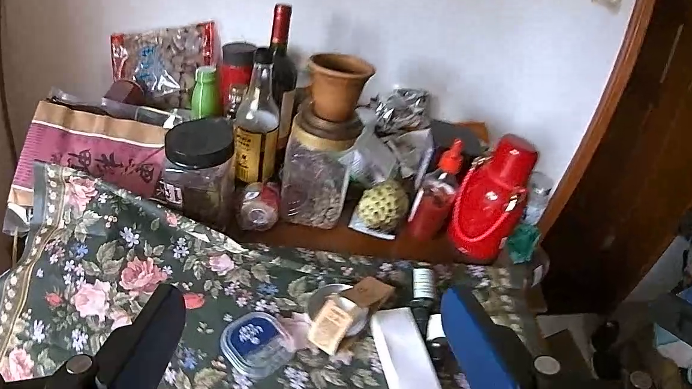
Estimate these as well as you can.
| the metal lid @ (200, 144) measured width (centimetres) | 9 |
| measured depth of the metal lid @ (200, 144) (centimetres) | 43 |
